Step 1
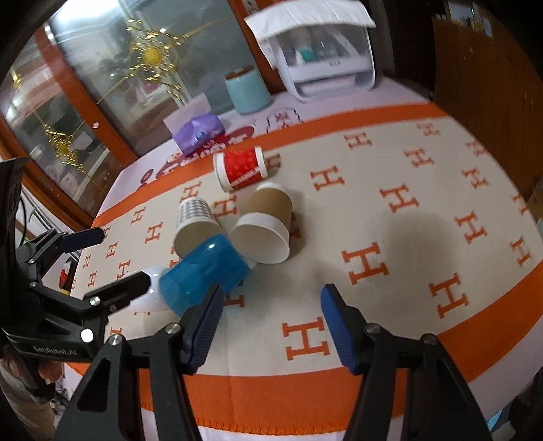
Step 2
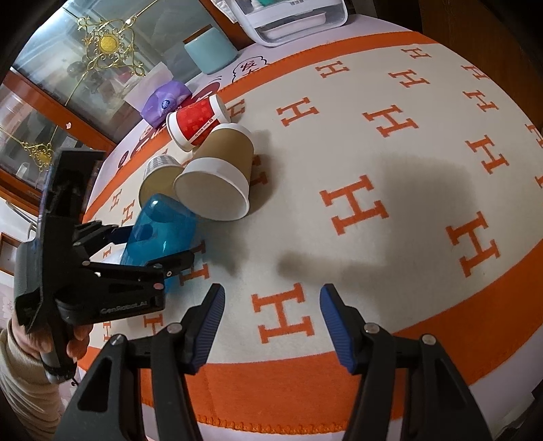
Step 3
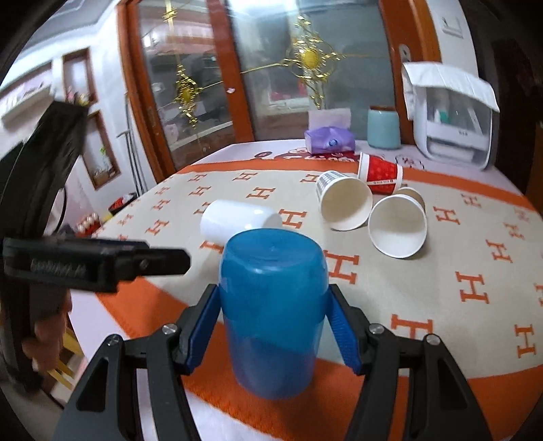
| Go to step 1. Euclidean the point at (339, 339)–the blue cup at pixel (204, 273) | 17.5 cm |
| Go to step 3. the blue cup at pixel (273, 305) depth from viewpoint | 8.9 cm |
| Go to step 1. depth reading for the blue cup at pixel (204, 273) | 21.9 cm |
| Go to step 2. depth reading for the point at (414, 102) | 16.4 cm |
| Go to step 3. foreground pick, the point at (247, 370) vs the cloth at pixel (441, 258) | the point at (247, 370) |
